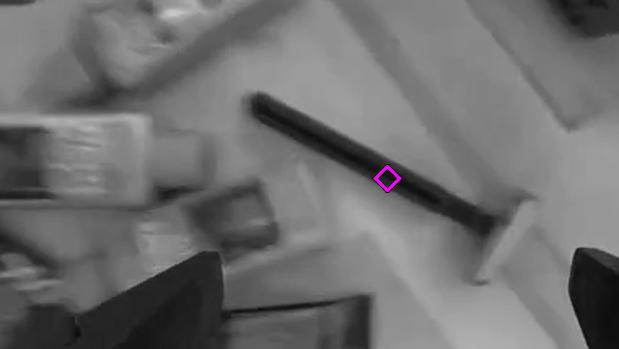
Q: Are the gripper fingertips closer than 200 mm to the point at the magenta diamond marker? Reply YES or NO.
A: YES
